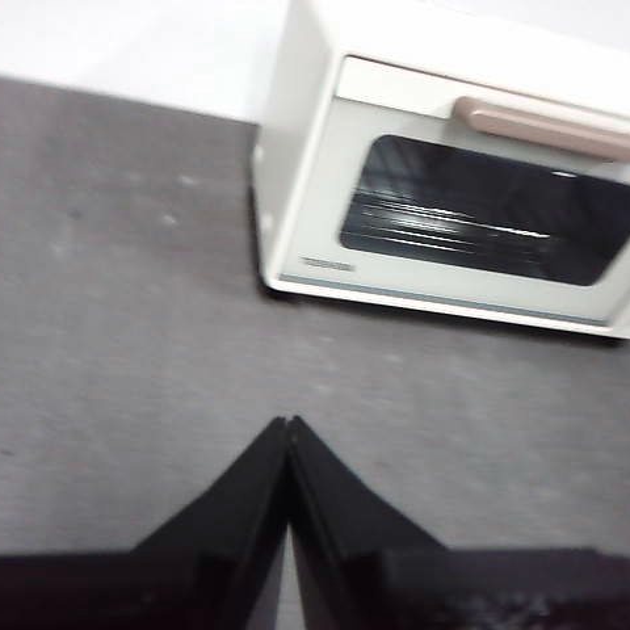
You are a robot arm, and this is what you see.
Report the distance the beige handle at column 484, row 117 lies ahead of the fingertips along the gripper's heading.
Answer: Something like 25.8 centimeters.
Before grasping the beige handle, what lateral and vertical alignment move is needed?
Answer: Move 11.3 centimeters right and 5.7 centimeters up.
